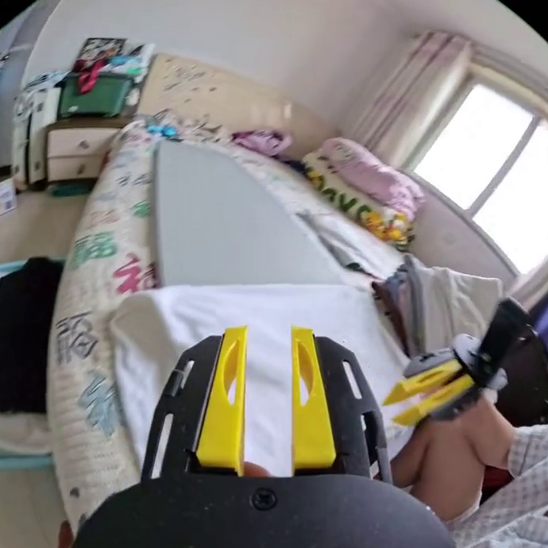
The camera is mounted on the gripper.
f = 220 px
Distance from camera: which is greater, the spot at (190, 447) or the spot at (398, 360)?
The spot at (398, 360).

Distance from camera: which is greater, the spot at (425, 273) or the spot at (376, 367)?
The spot at (425, 273).

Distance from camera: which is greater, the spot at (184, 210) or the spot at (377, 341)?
The spot at (184, 210).

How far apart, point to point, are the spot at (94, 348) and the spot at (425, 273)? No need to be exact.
~80cm.

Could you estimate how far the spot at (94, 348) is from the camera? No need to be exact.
~23cm.

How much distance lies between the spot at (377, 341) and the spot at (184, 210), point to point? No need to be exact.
~59cm.

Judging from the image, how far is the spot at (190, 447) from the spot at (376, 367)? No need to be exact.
~44cm.

